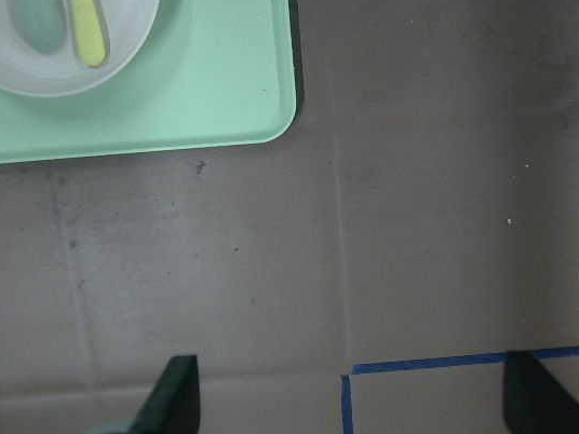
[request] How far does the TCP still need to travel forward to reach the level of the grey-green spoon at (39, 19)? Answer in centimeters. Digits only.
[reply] 27.7
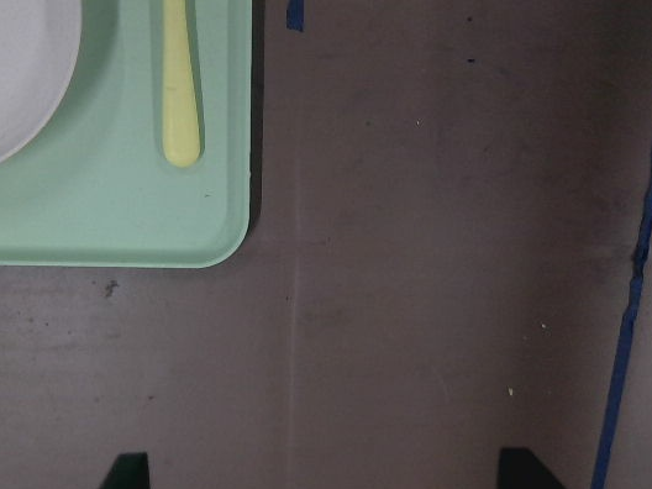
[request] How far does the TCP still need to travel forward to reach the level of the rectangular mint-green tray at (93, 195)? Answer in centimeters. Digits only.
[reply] 20.7
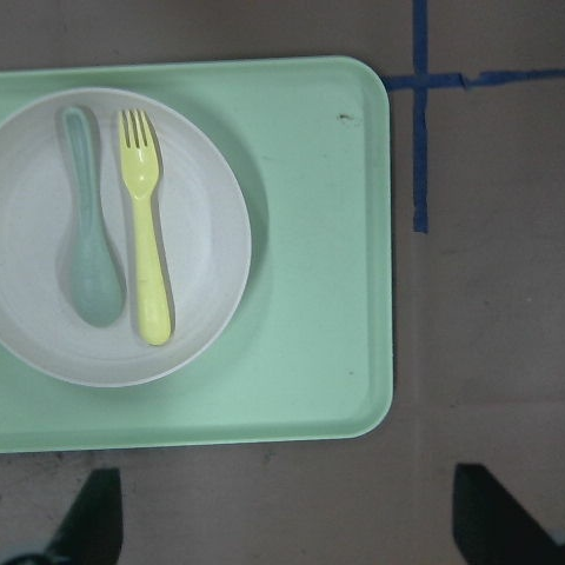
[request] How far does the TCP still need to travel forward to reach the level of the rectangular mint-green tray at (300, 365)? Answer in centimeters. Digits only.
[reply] 23.8
